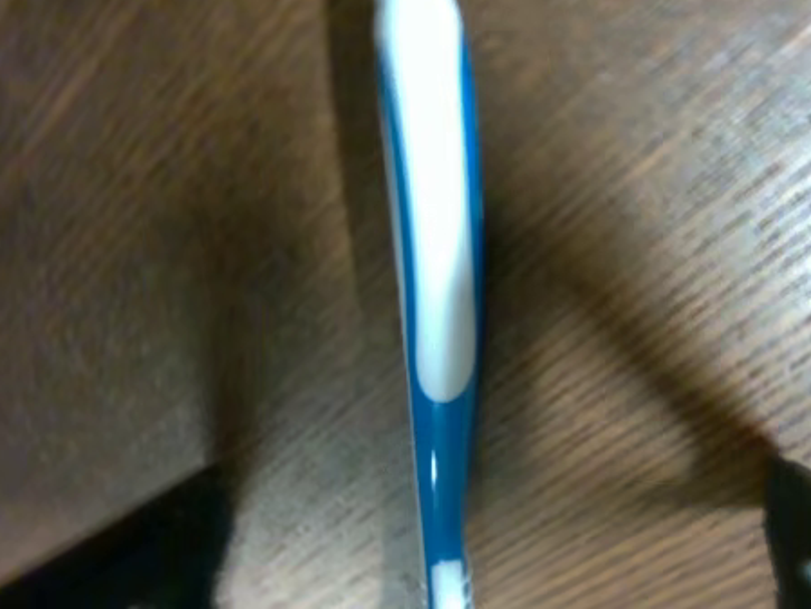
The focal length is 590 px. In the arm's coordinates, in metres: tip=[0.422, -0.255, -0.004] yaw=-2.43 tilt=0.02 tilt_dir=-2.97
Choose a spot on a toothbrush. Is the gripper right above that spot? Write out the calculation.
Toothbrush: at (423, 49)
Spot straight below the gripper: (482, 486)
Offset right in the image ≈ -0.006 m
Offset up in the image ≈ 0.068 m
Image right, in the arm's axes = (cos(yaw), sin(yaw)) = (cos(-2.43), sin(-2.43)) = (-0.757, -0.653)
Image up, in the arm's axes = (-sin(yaw), cos(yaw)) = (0.653, -0.757)
Move = offset right · image right + offset up · image up = -0.006 · (-0.757, -0.653) + 0.068 · (0.653, -0.757) = (0.049, -0.048) m
New position = tip + move = (0.422, -0.255) + (0.049, -0.048) = (0.471, -0.303) m
Distance to move = √(0.049² + (-0.048)²) = 0.069 m
Lined up (within 0.02 m)? 0.069 ≥ 0.02, so no
